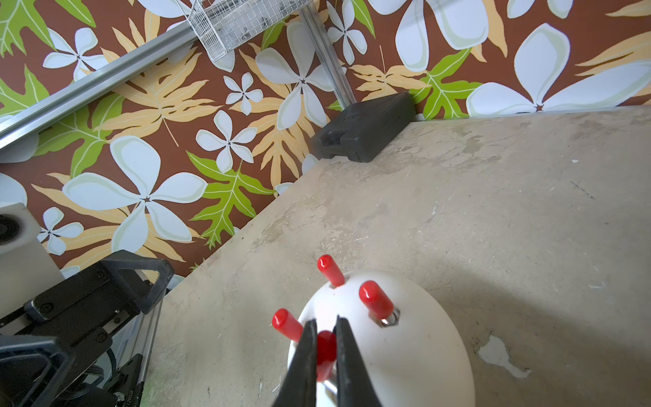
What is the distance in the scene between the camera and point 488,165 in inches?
12.68

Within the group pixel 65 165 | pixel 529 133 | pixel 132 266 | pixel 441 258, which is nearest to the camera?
pixel 132 266

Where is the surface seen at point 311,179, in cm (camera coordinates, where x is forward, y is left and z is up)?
(61.0, 3.3, 5.8)

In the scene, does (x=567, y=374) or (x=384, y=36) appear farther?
(x=384, y=36)

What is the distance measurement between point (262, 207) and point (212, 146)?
20.9cm

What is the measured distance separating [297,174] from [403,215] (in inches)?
17.78

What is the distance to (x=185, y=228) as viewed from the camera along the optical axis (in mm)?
606

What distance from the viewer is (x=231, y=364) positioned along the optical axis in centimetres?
30.6

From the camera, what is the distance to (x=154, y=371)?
0.38 meters

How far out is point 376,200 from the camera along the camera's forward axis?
1.298ft

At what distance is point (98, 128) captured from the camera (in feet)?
1.58

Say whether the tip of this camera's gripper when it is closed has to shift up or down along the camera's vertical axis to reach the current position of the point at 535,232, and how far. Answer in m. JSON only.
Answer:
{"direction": "up", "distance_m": 0.023}

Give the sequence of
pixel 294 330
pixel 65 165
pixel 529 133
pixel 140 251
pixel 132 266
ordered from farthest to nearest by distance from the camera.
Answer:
pixel 140 251 → pixel 65 165 → pixel 529 133 → pixel 132 266 → pixel 294 330

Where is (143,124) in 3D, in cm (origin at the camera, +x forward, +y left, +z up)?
(51.6, 40.8, 16.4)

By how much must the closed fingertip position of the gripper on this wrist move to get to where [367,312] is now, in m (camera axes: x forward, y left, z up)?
(0.030, -0.023, -0.005)

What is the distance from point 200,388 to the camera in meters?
0.30

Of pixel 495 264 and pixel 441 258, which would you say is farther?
pixel 441 258

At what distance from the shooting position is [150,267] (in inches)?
8.27

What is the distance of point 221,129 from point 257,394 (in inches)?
21.37

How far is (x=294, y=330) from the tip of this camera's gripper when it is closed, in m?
0.05

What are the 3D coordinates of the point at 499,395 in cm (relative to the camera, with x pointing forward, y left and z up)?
(16.1, -12.3, -12.7)

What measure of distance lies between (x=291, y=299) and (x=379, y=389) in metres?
0.24

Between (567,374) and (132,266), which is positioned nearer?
(567,374)

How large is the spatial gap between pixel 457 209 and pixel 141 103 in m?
0.65

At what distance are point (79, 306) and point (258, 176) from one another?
0.50 metres

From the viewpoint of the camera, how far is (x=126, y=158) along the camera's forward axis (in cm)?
51.4

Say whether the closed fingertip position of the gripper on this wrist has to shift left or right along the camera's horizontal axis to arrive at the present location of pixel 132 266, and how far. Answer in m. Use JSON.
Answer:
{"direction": "left", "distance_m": 0.182}
